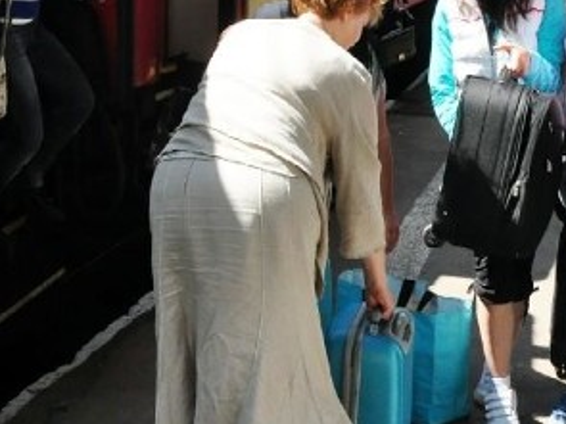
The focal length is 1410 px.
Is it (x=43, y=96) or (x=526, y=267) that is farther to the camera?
(x=43, y=96)

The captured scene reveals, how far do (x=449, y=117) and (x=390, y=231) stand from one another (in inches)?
18.2

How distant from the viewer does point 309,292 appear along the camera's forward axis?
11.1 feet

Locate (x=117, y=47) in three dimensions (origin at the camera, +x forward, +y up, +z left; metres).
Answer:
(6.31, 0.74, 0.74)

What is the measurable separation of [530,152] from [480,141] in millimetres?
156

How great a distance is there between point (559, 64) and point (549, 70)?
0.09 meters

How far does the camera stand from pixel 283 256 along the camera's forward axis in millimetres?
3300

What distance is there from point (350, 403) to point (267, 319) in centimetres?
60

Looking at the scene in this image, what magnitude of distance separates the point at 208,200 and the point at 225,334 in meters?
0.32

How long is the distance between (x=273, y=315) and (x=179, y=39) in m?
4.12

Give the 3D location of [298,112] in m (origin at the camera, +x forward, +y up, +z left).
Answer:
(3.36, 0.24, -0.04)

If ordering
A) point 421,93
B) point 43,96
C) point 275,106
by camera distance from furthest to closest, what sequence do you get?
point 421,93
point 43,96
point 275,106

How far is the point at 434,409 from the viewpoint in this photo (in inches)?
176

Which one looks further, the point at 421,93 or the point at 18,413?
the point at 421,93

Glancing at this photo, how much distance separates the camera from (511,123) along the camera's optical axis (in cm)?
406

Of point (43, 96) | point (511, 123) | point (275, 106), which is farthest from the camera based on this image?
point (43, 96)

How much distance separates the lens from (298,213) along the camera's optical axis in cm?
332

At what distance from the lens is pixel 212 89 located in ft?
11.3

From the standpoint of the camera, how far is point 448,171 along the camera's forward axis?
419 centimetres

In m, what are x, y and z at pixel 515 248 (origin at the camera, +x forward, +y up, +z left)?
(4.11, -0.11, -0.67)

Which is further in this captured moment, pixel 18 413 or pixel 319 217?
pixel 18 413

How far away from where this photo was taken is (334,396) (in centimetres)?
354

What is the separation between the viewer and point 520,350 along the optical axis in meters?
5.26
